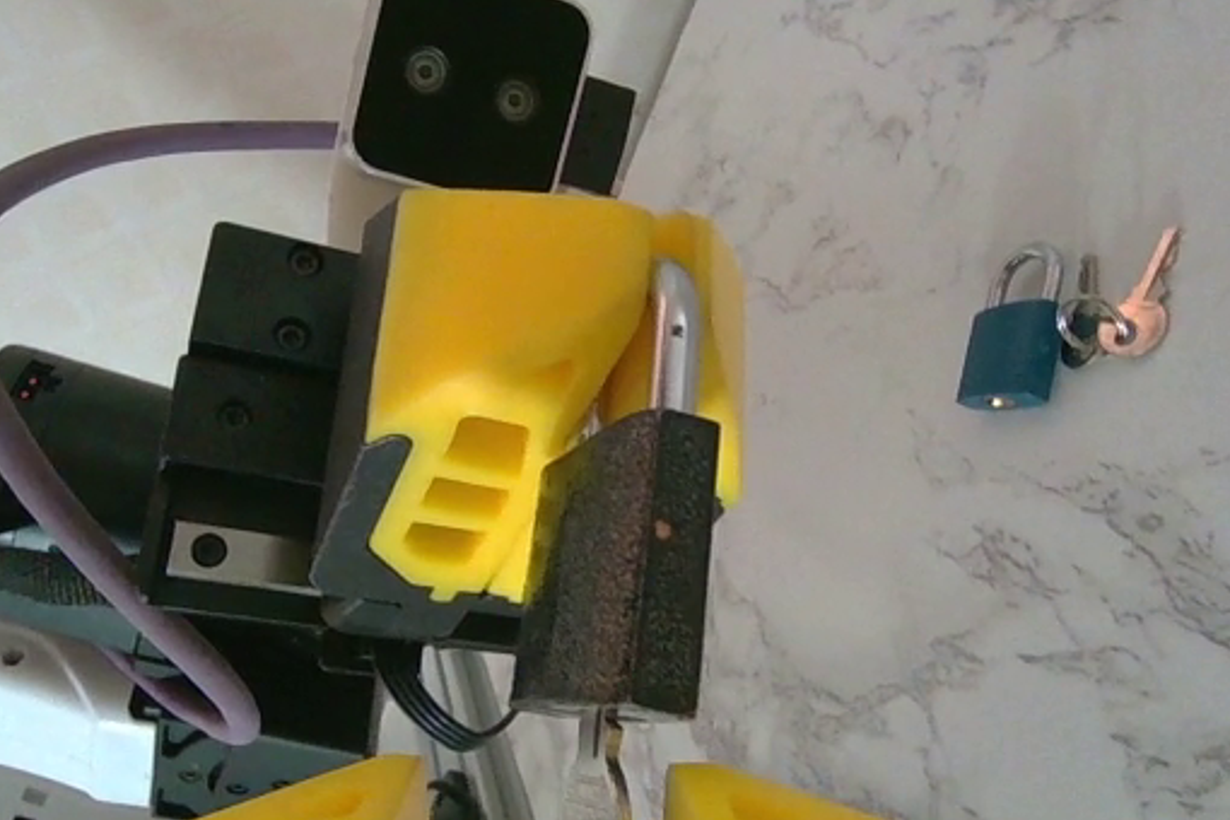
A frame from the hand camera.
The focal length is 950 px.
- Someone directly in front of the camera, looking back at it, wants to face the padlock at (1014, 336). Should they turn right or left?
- left
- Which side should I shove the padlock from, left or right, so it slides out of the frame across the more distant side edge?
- right
